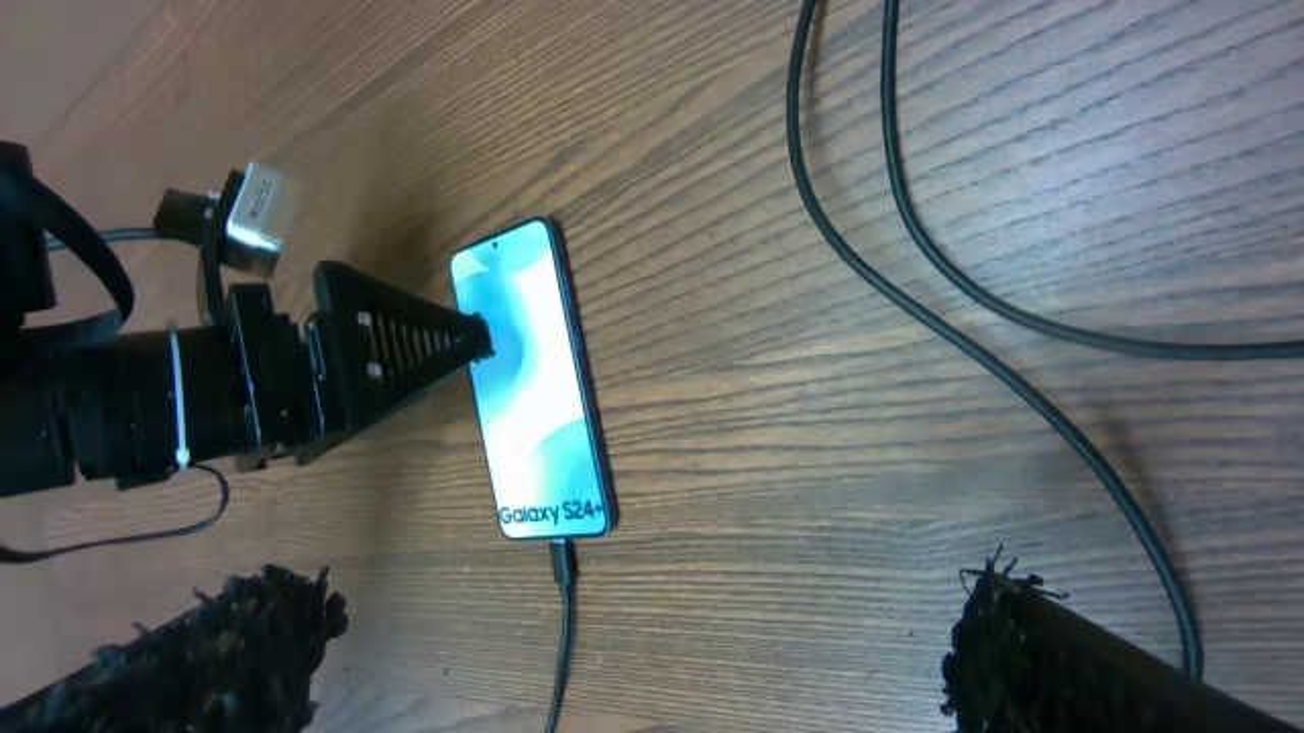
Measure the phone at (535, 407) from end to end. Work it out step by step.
Actual span ~ 15.6 cm
Endpoints: (501, 232), (561, 535)
Span in pixels = sqrt((561 - 501)**2 + (535 - 232)**2) = 309 px
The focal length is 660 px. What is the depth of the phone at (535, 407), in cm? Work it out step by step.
Distance = focal length * actual span / span in pixels = 660 * 15.6 / 309 = 33.3 cm
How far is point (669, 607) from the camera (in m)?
0.311
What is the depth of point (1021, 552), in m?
0.231
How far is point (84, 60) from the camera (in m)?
0.607
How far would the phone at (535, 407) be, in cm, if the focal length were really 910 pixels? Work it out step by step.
Distance = focal length * actual span / span in pixels = 910 * 15.6 / 309 = 45.9 cm
